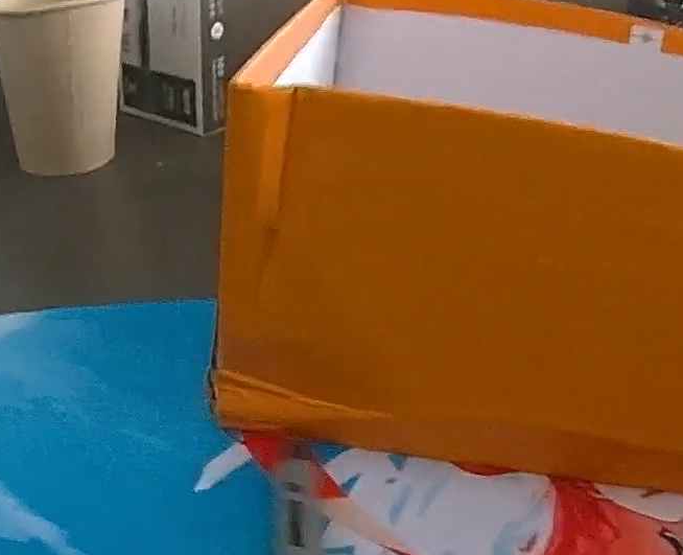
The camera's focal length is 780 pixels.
### Distance of the surface at (352, 340) relative to the surface at (589, 478)? Measure in metres. Answer in a sentence.
The vector from the surface at (589, 478) to the surface at (352, 340) has a length of 0.079 metres.

### What distance separates the surface at (249, 72) from the camera? Measure in metres. Answer in a sentence.
From the lens, the surface at (249, 72) is about 0.181 metres away.

### Range to the surface at (352, 340)? Measure in metres. Answer in a sentence.
Relative to the camera, the surface at (352, 340) sits at a depth of 0.196 metres.

### What's the distance between the surface at (146, 152) and the surface at (479, 322)? Measure in metres. Answer in a sentence.
The surface at (146, 152) and the surface at (479, 322) sit about 0.276 metres from each other.

### Where along the depth axis is the surface at (589, 478), counting from the camera? Measure in metres. Answer in a sentence.
In camera coordinates, the surface at (589, 478) has a depth of 0.208 metres.

